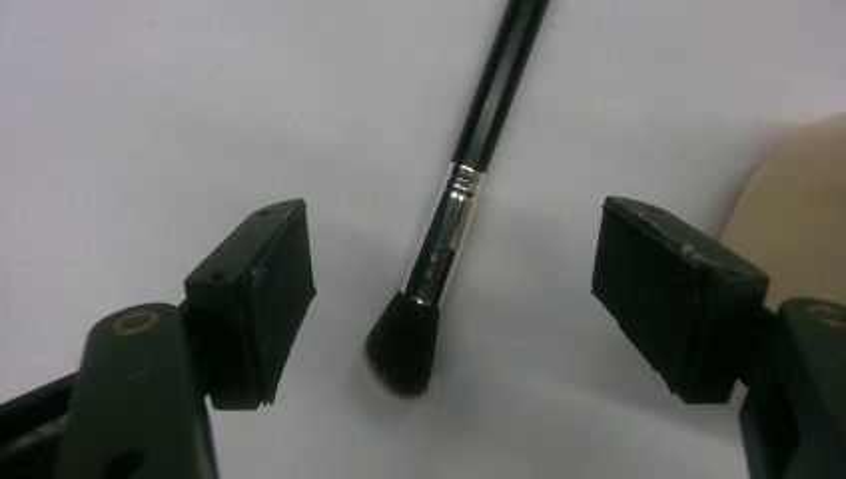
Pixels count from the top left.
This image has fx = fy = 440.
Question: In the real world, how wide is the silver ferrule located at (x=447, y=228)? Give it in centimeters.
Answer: 1.1 centimeters

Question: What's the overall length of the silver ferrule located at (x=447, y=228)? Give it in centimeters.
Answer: 4.7 centimeters

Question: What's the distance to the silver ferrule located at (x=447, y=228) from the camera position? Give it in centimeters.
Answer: 14.2 centimeters

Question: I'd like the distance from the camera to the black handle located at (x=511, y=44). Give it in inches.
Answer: 5.2 inches

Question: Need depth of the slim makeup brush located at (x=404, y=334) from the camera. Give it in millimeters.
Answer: 144 millimeters

